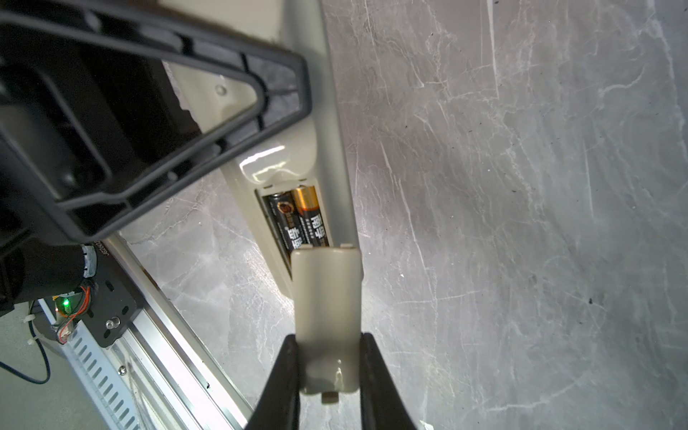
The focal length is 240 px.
Prompt: Compute the norm of the vector from the cream battery cover @ (325, 297) to the spot at (107, 299). Tell me briefly.
Response: Just about 34.1 cm.

Prompt: Estimate how far from the lens the cream battery cover @ (325, 297) is. Tell me briefly.
Response: Roughly 8.3 cm from the viewpoint.

Prompt: For the spot at (107, 299) and the spot at (244, 165), which is farther from the camera? Tell me briefly.
Response: It's the spot at (107, 299).

Prompt: I'd like the distance from the camera to the spot at (421, 22). Tell me briefly.
Response: Approximately 24.7 cm.

Prompt: Now find how far the spot at (154, 292) is from the spot at (244, 165). Tell me briefly.
Response: approx 29.0 cm

Prompt: Tell me the distance from the camera to the spot at (491, 380). Tell me briefly.
Response: It's about 21.2 cm away.

